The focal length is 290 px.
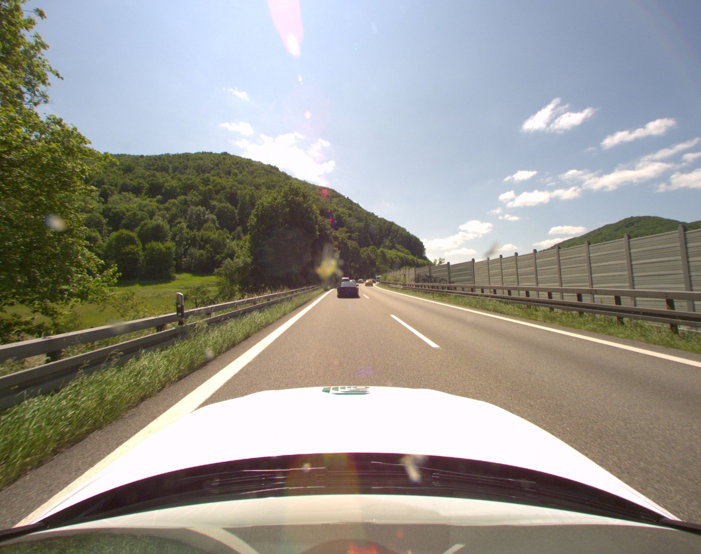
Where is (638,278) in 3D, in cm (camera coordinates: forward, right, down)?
(1255, 1204, 6)

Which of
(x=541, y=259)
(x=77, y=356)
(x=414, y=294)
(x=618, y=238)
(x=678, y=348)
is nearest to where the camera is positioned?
(x=77, y=356)

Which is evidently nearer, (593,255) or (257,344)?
(257,344)

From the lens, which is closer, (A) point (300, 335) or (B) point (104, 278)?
(A) point (300, 335)

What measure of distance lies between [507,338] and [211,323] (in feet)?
23.8

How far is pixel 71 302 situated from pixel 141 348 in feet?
21.7

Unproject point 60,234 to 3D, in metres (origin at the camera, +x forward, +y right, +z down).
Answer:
(6.30, -6.49, -0.93)

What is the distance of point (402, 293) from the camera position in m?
31.0

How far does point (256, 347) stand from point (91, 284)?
4937 mm

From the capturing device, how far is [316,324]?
33.0 ft

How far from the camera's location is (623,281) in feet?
43.4

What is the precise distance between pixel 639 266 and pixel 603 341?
845 centimetres

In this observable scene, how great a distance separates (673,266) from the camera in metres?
11.2

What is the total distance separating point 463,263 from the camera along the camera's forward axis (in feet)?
96.1

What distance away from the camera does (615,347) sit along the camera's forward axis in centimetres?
634

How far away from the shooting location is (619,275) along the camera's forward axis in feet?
43.9

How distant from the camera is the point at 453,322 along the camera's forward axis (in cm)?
1032

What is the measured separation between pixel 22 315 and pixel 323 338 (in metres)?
8.14

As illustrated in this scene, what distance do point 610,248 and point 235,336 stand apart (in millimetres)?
16431

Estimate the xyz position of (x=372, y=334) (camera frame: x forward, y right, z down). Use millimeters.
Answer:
(7947, 595, 1532)

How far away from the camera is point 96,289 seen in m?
7.24

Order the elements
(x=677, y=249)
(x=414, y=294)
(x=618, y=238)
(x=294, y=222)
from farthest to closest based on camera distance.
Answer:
1. (x=294, y=222)
2. (x=414, y=294)
3. (x=618, y=238)
4. (x=677, y=249)
